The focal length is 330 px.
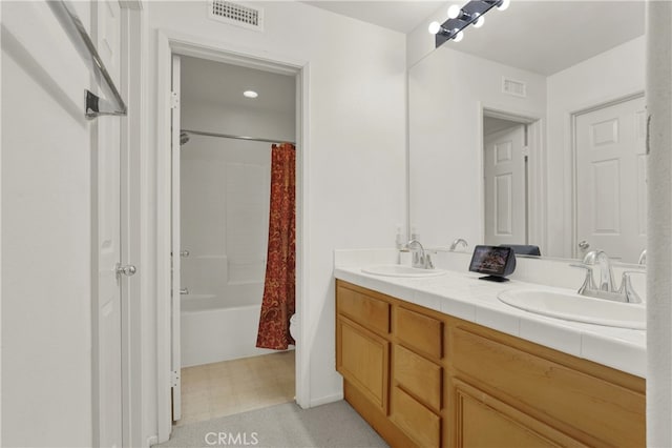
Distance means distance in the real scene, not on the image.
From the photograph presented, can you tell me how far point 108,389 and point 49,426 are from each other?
0.63 meters

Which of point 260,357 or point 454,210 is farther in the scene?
point 260,357

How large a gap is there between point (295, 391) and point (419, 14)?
254cm

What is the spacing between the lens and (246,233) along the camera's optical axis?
3.61m

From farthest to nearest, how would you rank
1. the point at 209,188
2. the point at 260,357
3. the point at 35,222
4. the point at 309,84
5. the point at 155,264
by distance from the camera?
the point at 209,188 → the point at 260,357 → the point at 309,84 → the point at 155,264 → the point at 35,222

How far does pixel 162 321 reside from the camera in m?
1.71

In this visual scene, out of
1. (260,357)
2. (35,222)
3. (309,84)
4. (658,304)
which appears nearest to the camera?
(658,304)

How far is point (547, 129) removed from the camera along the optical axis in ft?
4.86

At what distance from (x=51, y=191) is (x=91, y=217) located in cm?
31

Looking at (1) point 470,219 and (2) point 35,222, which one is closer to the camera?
(2) point 35,222

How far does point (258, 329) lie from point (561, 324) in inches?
90.8

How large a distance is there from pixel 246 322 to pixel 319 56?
2068mm

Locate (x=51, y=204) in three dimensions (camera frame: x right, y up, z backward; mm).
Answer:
(-532, 36, -628)

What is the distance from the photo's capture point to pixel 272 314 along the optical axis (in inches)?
107

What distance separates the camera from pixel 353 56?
217cm

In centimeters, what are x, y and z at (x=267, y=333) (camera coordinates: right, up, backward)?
(-55, -88, -270)

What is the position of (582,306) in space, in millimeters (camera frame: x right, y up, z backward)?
(855, -286, -1163)

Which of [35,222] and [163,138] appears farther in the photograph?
[163,138]

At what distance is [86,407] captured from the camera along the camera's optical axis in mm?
826

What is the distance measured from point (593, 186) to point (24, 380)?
172 cm

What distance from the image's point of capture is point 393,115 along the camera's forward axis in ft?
7.54

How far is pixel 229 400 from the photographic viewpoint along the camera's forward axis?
206cm

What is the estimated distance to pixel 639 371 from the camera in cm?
68
